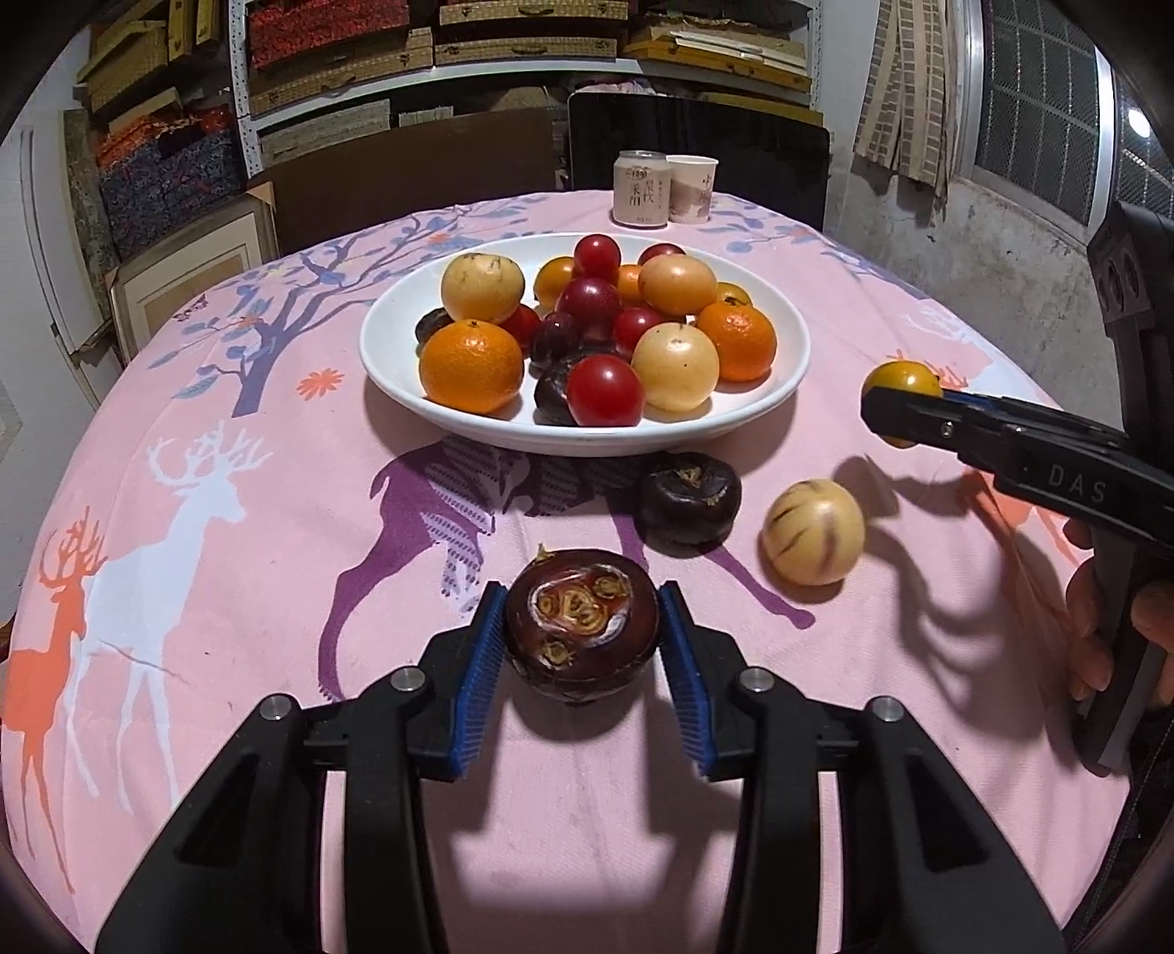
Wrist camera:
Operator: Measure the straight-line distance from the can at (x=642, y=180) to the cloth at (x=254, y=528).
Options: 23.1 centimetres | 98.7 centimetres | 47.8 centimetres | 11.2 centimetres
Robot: 47.8 centimetres
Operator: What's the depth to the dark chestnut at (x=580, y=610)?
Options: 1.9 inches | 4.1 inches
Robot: 4.1 inches
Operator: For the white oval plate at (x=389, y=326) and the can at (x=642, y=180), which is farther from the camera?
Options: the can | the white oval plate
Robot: the can
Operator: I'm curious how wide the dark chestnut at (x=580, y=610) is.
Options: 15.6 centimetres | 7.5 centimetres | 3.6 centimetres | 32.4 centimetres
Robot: 3.6 centimetres
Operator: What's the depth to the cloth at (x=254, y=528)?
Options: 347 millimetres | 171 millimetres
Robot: 171 millimetres
